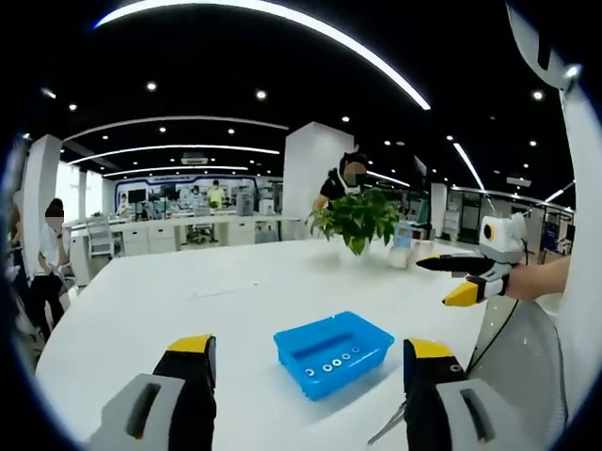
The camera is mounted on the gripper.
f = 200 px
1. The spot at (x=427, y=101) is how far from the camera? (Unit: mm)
Estimated at 1753 millimeters.
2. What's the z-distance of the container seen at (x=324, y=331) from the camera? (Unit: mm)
Estimated at 344 millimeters.
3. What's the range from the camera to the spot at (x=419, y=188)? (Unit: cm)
The depth is 189.5 centimeters.
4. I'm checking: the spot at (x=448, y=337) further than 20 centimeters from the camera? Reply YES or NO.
YES.
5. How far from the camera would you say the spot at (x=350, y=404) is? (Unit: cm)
It's roughly 20.6 centimeters from the lens.
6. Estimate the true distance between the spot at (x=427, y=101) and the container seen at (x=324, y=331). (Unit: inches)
Roughly 113.2 inches.
